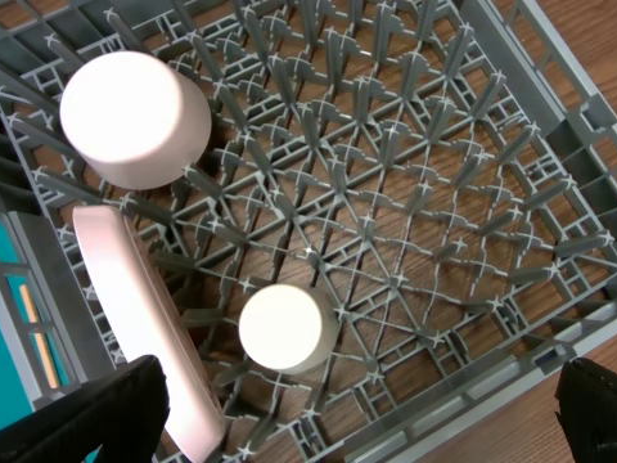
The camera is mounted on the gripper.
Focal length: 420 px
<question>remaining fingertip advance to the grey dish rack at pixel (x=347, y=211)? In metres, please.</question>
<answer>0.308</answer>
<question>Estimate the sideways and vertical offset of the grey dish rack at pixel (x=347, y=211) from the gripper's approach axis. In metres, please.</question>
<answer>left 0.017 and down 0.083</answer>
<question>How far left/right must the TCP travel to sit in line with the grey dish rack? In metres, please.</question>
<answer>left 0.017</answer>
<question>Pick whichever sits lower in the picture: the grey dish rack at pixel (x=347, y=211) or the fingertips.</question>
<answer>the fingertips</answer>
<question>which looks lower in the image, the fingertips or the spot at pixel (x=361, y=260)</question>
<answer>the fingertips</answer>
